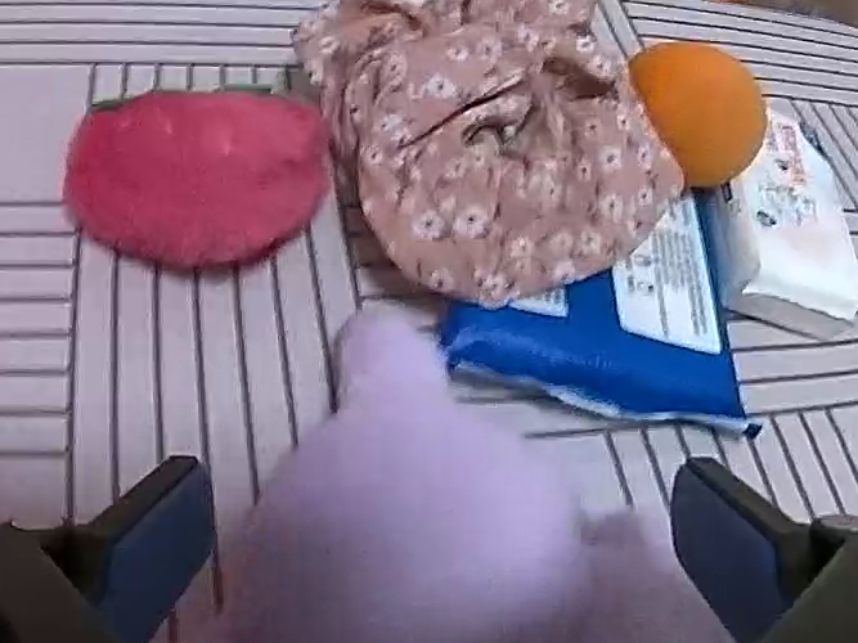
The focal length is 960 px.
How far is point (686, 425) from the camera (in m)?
0.239
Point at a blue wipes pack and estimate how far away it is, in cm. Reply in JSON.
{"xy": [632, 341], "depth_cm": 23.5}
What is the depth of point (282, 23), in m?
0.315
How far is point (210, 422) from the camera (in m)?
0.210
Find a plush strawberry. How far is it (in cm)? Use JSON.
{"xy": [175, 178], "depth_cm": 21.3}
